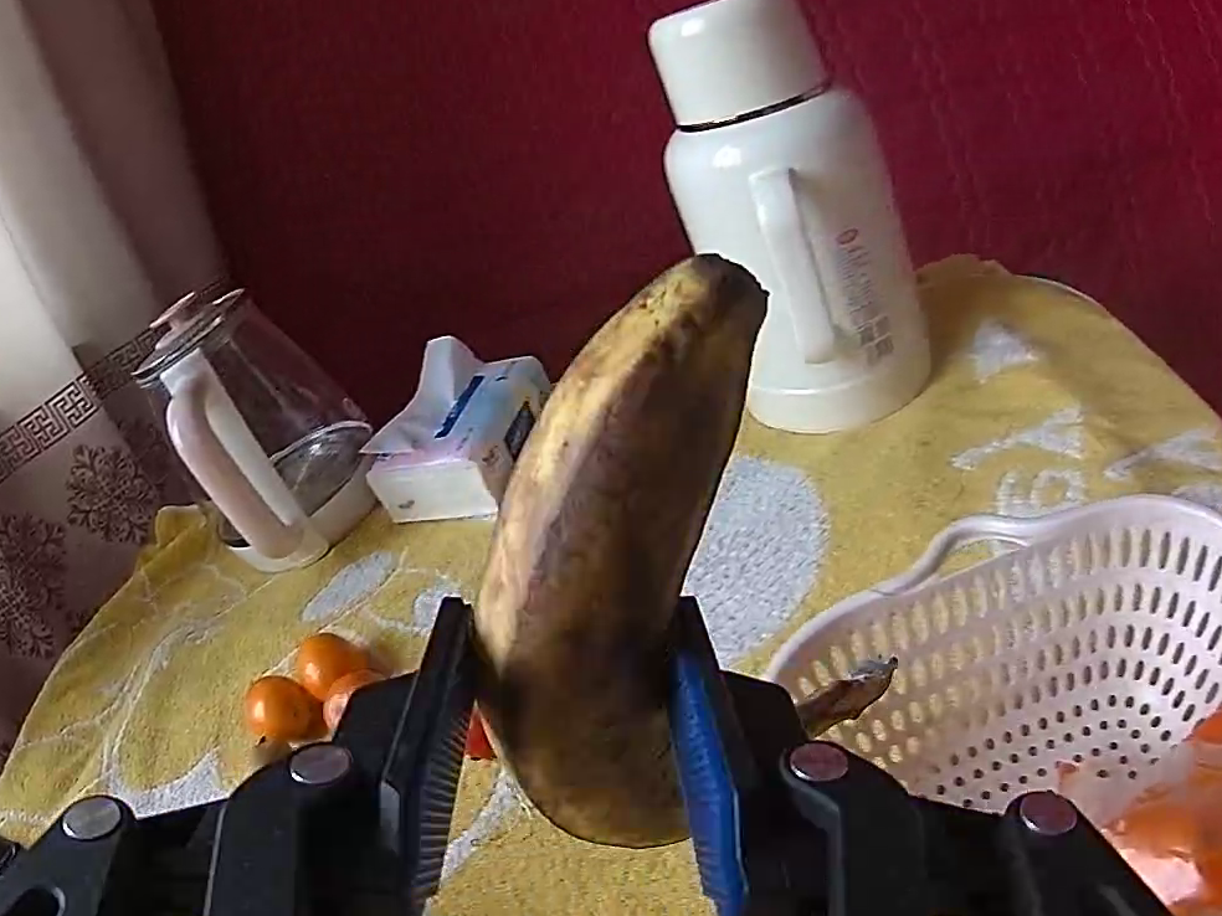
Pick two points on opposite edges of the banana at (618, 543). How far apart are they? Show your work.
Real size: about 3.0 cm
Edges: (497, 525), (690, 554)
Size in pixels = sqrt((690 - 497)^2 + (554 - 525)^2) = 195 px
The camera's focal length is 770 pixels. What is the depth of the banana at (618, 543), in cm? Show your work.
Distance = focal length * real size / size in pixels = 770 * 3.0 / 195 = 11.8 cm
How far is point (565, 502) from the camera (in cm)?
11.1
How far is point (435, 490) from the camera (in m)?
0.51
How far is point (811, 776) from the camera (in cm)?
7.6
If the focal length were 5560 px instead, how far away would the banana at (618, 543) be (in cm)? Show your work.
Distance = focal length * real size / size in pixels = 5560 * 3.0 / 195 = 85.5 cm
